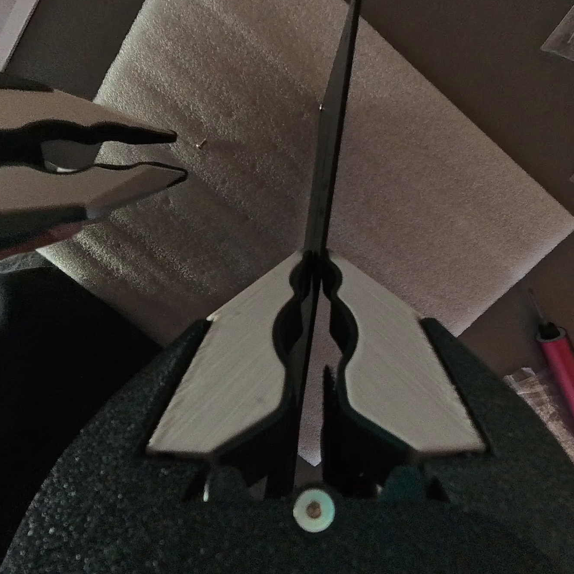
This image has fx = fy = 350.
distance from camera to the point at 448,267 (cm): 24.2
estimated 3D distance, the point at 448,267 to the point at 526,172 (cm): 7.9
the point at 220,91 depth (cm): 24.2
